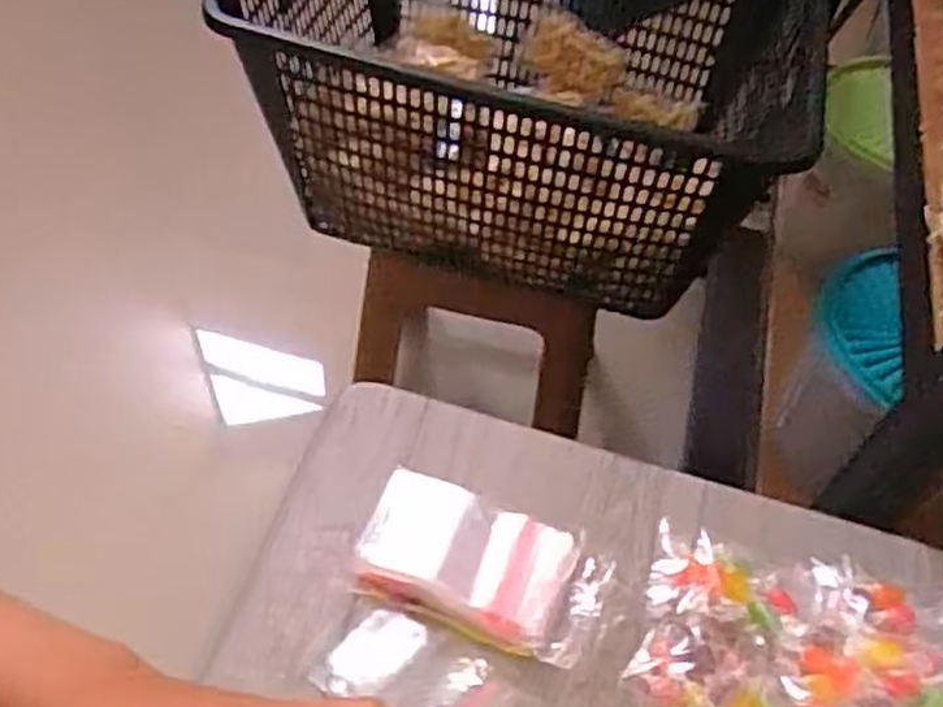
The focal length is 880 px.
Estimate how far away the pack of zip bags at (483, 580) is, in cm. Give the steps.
Edges: (366, 522), (599, 622)
Real size ≈ 14.4 cm
Size in pixels = √((599 - 366)² + (622 - 522)²) = 254 px
Distance = focal length × real size / size in pixels = 880 × 14.4 / 254 = 49.9 cm
